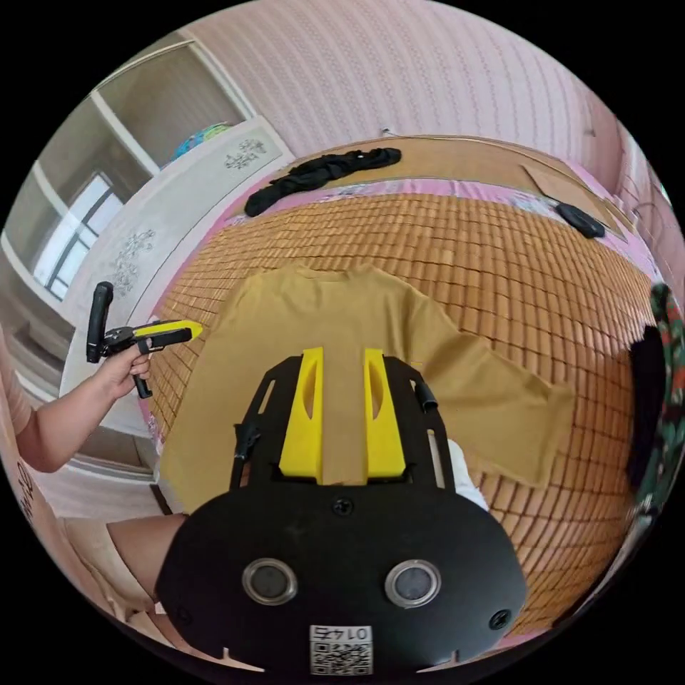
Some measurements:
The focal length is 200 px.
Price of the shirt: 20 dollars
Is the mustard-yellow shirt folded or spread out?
Spread out
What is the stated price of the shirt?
20 dollars
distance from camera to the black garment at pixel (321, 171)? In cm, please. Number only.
61.9
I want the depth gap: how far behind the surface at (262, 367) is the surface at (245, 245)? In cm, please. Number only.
26.8
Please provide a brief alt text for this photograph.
A wide-angle view shows a gripper with yellow jaws above a garment spread on a woven mat, while a person holds a similar device at the left.
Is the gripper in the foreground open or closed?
The gripper in the foreground is open.
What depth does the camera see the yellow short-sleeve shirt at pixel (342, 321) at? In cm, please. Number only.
32.1
